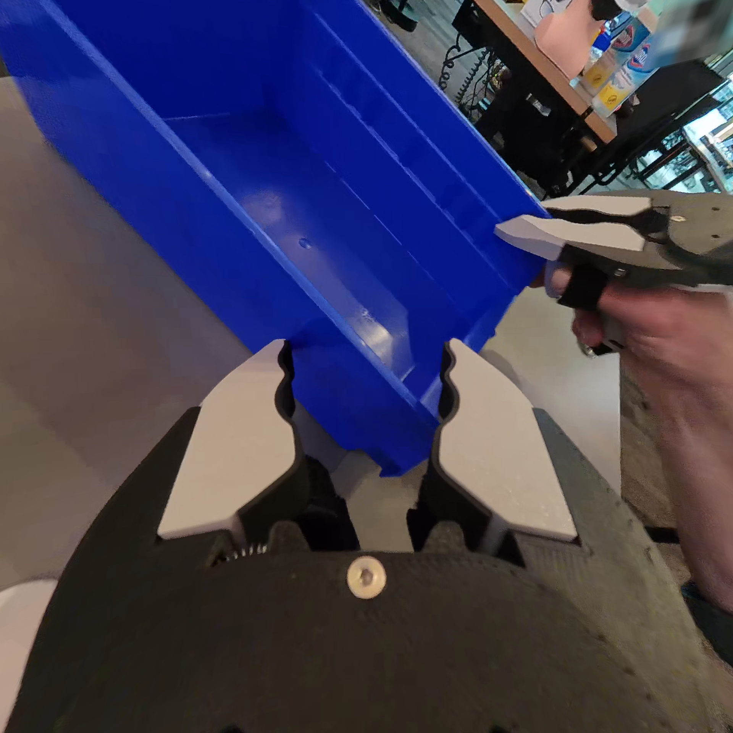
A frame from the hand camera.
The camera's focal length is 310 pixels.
**Compute the depth of the large blue plastic bin at (254, 190) in camera coordinates. (Unit: cm) Tell me briefly.**
Looks like 24.0 cm.

**Range to the spot at pixel (335, 235)? (Unit: cm) Tell me briefly.**
Estimated at 26.1 cm.

**I'd like the distance from the camera to the spot at pixel (588, 108). (Unit: cm) Tell me briefly.**
I'd estimate 102.5 cm.

**The spot at pixel (658, 97) or the spot at pixel (66, 512): which one is farther away from the camera? Tell me briefly.**
Farther: the spot at pixel (658, 97)

**Less than 3.1 cm between the lens and the spot at pixel (646, 609)? Reply YES or NO.**
NO

